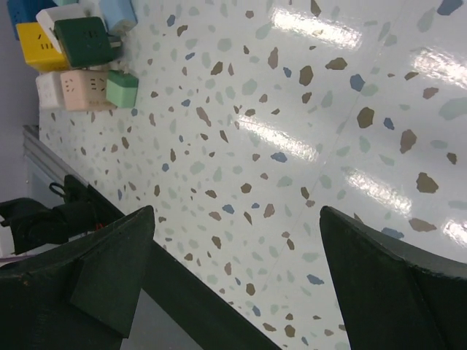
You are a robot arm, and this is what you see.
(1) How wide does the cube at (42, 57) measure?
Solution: About 4.8 centimeters.
